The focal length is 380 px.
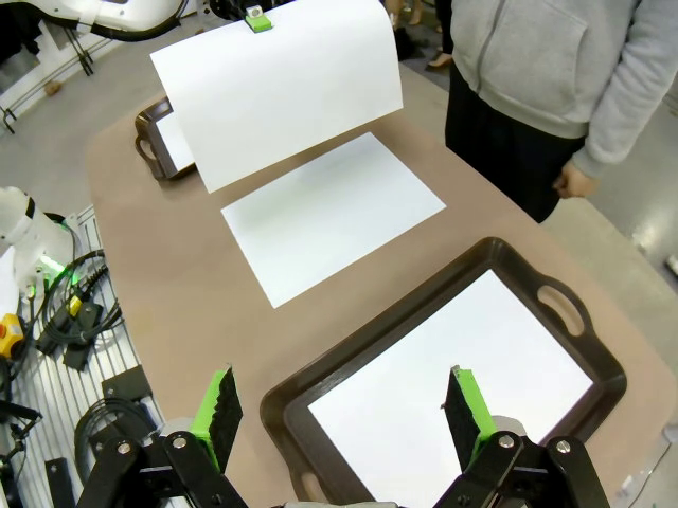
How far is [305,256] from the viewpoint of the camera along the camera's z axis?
1.789 ft

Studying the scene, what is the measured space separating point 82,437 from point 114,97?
277.1cm

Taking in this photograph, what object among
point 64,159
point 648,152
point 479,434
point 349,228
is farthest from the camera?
point 64,159

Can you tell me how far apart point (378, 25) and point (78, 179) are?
2.339 meters

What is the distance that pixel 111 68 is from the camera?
2729 millimetres

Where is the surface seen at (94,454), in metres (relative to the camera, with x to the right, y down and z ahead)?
(-0.459, 0.360, 0.546)

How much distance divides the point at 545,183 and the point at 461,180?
31.1 cm

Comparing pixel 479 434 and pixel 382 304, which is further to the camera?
pixel 382 304

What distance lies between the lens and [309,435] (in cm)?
41.8

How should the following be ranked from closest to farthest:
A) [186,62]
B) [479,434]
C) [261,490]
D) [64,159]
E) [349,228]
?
[479,434] → [186,62] → [261,490] → [349,228] → [64,159]

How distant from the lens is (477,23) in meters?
0.546

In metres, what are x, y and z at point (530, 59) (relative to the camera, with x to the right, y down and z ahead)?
(0.311, -0.332, 0.511)

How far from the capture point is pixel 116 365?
64.1 centimetres

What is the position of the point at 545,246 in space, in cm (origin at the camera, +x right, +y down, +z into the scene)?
(30.1, -2.4, 50.8)

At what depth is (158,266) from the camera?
570 mm

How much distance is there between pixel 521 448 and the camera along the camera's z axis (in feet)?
0.285

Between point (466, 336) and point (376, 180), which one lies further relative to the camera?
point (376, 180)

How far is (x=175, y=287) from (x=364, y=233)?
0.298 metres

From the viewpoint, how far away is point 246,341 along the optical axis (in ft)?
1.615

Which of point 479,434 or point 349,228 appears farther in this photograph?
point 349,228

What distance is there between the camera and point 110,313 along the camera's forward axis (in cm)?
66.7

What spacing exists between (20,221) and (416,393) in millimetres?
823

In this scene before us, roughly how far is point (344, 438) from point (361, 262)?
0.236 m
